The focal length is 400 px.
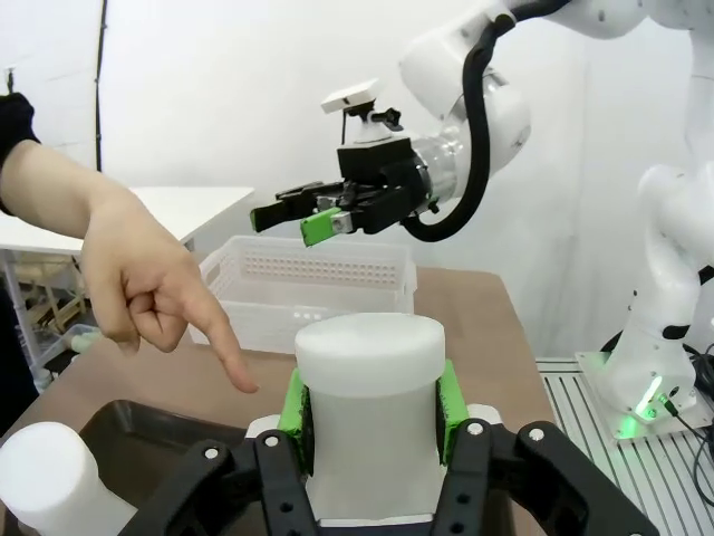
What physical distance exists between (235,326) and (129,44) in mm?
1495

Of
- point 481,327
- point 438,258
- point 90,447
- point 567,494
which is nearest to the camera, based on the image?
point 567,494

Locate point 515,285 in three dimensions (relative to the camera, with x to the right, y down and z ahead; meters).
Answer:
(0.603, 0.045, 1.457)

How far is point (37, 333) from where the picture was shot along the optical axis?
1.777 meters

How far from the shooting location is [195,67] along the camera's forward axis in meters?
1.279

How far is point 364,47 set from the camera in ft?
3.852

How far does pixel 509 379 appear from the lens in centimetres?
45.3

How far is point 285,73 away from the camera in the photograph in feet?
4.088

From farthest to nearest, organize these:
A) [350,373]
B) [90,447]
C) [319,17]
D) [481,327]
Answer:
1. [319,17]
2. [481,327]
3. [90,447]
4. [350,373]

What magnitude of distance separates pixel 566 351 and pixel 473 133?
146.0cm

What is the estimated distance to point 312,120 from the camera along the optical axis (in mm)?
1297

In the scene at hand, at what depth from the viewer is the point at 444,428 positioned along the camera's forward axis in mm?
111

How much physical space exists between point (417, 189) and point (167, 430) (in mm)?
338

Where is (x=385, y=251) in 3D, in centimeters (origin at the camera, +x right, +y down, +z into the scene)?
(4.4, -3.3, 62.0)

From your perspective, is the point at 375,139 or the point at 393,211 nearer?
the point at 393,211

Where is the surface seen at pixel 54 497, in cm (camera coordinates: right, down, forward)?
(-11.9, 8.8, 10.9)

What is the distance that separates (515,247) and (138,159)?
1.527 metres

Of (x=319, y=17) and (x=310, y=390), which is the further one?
(x=319, y=17)

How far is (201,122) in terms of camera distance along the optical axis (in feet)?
4.463

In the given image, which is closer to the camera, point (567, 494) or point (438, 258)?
point (567, 494)

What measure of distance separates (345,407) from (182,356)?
42.0 cm

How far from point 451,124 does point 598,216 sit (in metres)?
1.173

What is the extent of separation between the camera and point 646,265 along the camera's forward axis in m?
0.530
